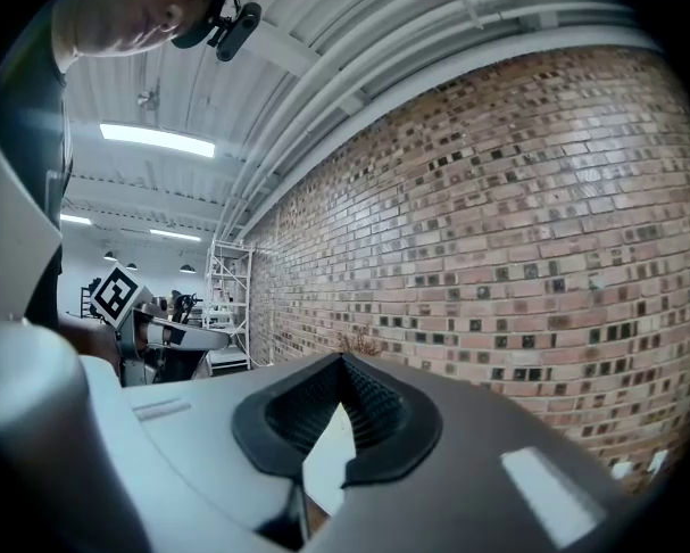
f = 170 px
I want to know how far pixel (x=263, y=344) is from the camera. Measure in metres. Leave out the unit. 1.877
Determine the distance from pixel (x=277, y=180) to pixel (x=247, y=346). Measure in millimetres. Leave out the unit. 2473
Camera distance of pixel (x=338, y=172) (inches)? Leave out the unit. 46.3
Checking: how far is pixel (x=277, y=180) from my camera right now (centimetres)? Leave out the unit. 220.0
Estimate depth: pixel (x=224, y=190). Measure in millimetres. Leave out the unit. 2457
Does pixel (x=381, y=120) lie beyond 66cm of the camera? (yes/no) Yes
